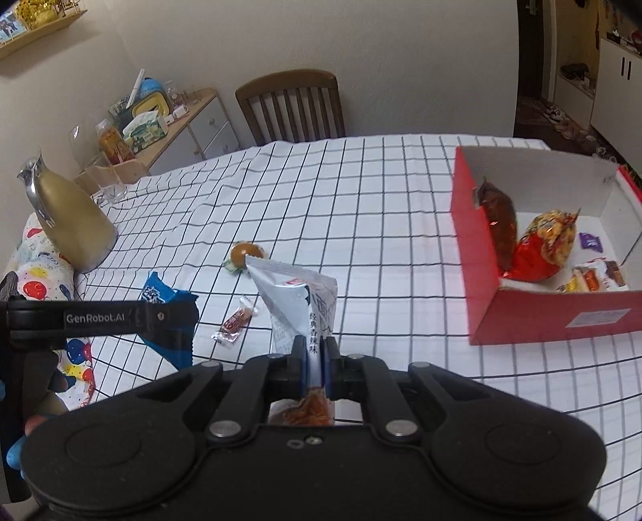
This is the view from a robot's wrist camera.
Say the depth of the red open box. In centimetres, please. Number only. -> 20.1
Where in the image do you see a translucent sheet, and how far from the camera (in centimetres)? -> not in the image
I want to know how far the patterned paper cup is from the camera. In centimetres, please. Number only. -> no patterned paper cup visible
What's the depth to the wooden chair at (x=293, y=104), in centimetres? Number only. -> 108.2
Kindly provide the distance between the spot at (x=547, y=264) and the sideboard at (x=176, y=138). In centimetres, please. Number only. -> 101.0
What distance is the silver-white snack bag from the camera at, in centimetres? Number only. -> 13.1
